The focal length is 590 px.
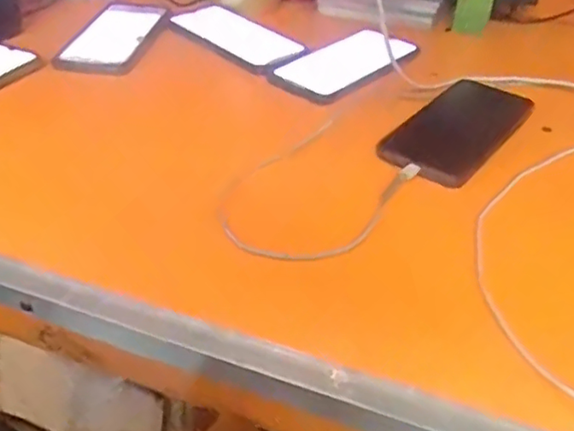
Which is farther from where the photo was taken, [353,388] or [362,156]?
[362,156]

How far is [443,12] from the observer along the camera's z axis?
718 millimetres

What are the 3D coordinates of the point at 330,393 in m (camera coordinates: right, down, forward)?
(0.022, 0.092, 0.302)

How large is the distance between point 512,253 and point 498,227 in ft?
0.069

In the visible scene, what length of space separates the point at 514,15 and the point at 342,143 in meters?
0.331

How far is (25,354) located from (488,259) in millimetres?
690

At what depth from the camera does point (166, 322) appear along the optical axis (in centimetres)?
33.7

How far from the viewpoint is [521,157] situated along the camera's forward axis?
1.649ft

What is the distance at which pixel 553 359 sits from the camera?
40.0 centimetres

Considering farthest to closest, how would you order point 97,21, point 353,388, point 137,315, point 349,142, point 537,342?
point 97,21 → point 349,142 → point 537,342 → point 137,315 → point 353,388

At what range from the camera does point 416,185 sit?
0.463 m

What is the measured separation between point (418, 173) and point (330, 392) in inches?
8.73

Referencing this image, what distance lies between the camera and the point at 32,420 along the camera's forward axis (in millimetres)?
831

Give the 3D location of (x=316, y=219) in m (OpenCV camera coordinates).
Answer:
(0.032, 0.004, 0.637)

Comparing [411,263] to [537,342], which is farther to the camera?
[411,263]

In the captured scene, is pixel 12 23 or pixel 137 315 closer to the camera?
pixel 137 315

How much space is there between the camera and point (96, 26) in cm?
67.5

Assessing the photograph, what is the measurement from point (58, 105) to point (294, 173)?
0.254 m

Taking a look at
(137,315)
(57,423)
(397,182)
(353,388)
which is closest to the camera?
(353,388)

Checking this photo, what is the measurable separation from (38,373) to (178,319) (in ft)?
1.981

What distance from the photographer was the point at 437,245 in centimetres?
46.9

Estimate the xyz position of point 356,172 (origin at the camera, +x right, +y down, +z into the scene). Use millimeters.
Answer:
(73, -45, 613)

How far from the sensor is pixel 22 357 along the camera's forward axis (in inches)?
33.23
